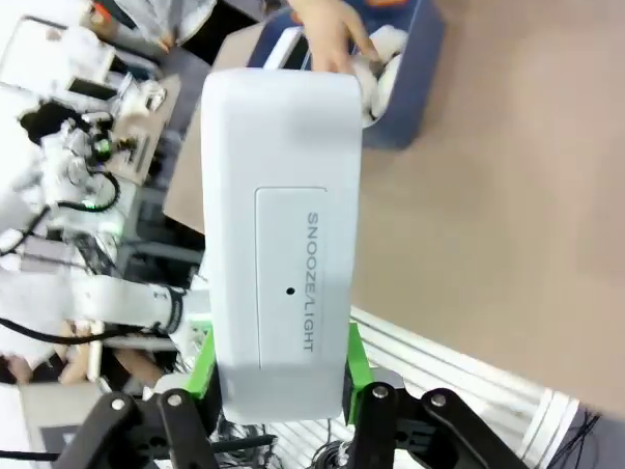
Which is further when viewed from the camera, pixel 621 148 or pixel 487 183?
pixel 487 183

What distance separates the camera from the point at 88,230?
5.948ft

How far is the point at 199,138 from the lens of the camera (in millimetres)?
1025

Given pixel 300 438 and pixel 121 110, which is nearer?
pixel 300 438

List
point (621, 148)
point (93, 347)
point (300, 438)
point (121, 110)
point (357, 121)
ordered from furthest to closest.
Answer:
point (121, 110) → point (93, 347) → point (300, 438) → point (621, 148) → point (357, 121)

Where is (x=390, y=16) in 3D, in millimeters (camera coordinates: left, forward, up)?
(-140, 591, 396)

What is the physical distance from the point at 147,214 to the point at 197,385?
85.93 inches

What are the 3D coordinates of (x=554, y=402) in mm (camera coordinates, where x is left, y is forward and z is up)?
(-361, 437, -246)

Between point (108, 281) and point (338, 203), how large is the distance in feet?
2.896

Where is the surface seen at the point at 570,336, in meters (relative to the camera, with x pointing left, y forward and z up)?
(-0.284, 0.333, -0.110)

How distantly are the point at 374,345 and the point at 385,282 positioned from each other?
0.669ft

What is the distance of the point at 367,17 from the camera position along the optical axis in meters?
0.608

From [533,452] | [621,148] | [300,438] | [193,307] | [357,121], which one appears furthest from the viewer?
[193,307]

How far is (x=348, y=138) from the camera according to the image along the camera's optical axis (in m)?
0.098

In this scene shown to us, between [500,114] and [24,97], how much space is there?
5.137 meters

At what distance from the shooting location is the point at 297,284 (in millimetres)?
107

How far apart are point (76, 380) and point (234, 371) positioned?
2.345 metres

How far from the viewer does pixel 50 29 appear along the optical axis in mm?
3381

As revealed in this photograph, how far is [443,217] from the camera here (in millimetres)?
478

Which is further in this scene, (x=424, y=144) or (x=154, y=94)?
(x=154, y=94)

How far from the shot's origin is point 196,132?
1.048m

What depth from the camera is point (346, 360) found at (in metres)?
0.120

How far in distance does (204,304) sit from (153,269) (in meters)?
1.670
